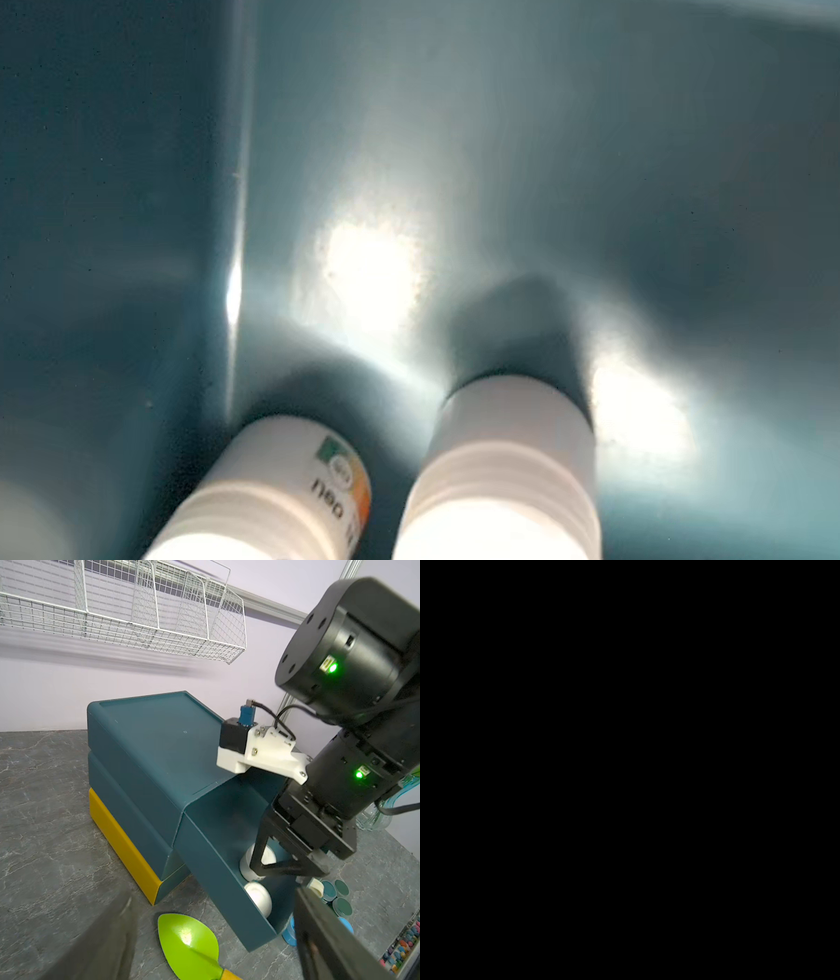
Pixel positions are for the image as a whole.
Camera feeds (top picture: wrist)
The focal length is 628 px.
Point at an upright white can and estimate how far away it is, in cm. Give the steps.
Position in the image: (497, 528)
Endpoints: (400, 522), (599, 522)
Span in pixels = 599 − 400 = 199 px
Actual span ≈ 3.4 cm
Distance = focal length × actual span / span in pixels = 628 × 3.4 / 199 = 10.7 cm
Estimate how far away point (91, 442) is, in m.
0.10
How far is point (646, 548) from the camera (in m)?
0.14
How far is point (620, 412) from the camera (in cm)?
12.6
